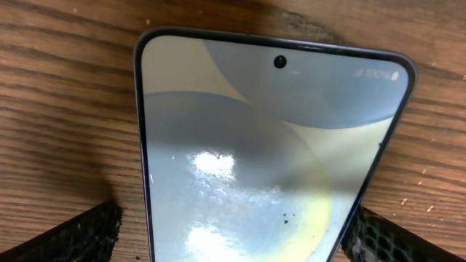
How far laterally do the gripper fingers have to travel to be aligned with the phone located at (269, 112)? 1.2 cm right
